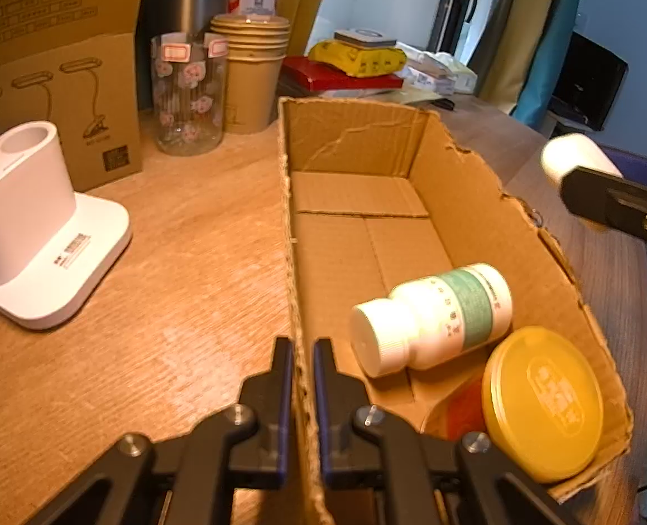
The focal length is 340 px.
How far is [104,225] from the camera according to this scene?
0.180 m

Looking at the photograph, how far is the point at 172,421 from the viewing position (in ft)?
0.411

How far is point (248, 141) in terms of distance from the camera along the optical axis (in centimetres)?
30.5

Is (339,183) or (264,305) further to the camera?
(339,183)

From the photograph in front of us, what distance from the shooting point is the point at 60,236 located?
6.48 inches

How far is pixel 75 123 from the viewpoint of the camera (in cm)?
17.9

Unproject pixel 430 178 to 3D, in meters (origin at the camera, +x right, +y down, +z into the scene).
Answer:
(0.084, -0.065, 0.252)

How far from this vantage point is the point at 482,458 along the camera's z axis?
0.205ft

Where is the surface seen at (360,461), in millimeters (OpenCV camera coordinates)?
(9, 45, 67)

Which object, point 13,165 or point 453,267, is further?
point 453,267

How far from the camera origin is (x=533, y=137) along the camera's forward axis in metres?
0.526

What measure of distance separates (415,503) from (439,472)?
1.7cm

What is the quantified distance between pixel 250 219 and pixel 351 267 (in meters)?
0.076

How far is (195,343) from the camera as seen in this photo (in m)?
0.155

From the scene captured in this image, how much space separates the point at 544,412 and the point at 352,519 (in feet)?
0.284

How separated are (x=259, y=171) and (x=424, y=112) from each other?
5.65 inches

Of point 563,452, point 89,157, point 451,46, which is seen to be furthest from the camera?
point 451,46

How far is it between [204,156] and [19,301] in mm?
196

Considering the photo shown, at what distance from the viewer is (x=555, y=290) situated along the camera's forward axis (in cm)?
13.4

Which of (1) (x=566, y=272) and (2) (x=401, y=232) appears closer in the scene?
(1) (x=566, y=272)

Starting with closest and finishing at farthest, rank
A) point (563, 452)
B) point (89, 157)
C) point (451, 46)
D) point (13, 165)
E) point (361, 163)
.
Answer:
point (563, 452)
point (13, 165)
point (89, 157)
point (361, 163)
point (451, 46)

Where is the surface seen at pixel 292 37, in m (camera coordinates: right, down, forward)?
(-0.040, -0.334, 0.423)
